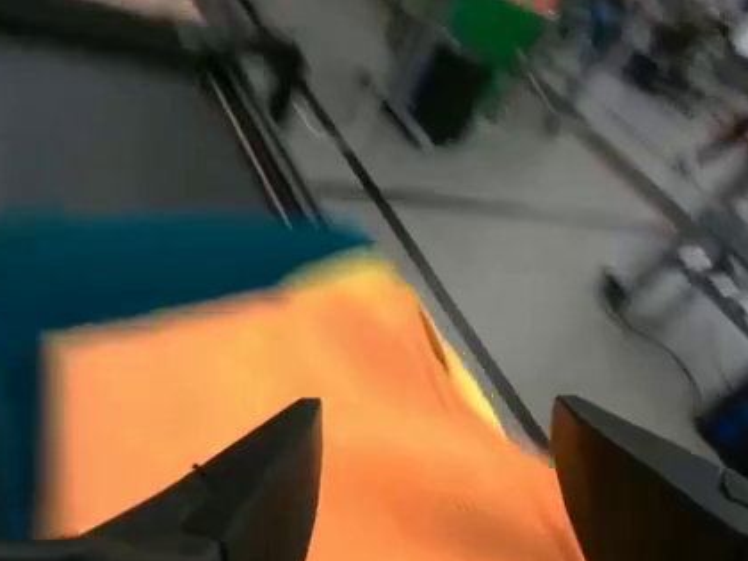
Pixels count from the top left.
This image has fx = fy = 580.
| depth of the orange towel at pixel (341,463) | 7.1 inches |
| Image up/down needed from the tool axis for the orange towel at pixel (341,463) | down |
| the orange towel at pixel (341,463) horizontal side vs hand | left |
